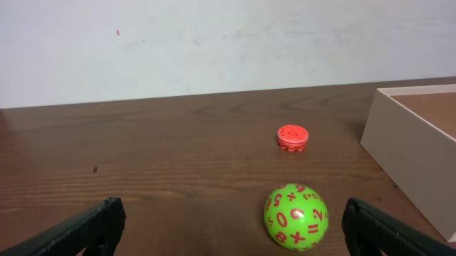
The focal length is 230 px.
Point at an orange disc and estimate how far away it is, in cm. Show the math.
Pixel: (292, 134)
Edges: (278, 137), (308, 137)
Size in the image = 308 - 278 = 30 px
Physical size ≈ 4.9 cm
Distance from the camera = focal length * physical size / size in the image = 230 * 4.9 / 30 = 37.6 cm
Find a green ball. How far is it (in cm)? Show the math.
Pixel: (296, 216)
Edges: (264, 216), (328, 216)
Size in the image = 328 - 264 = 64 px
Physical size ≈ 6.1 cm
Distance from the camera = focal length * physical size / size in the image = 230 * 6.1 / 64 = 21.9 cm
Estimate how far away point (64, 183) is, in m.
0.350
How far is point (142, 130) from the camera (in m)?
0.469
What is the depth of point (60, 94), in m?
0.581
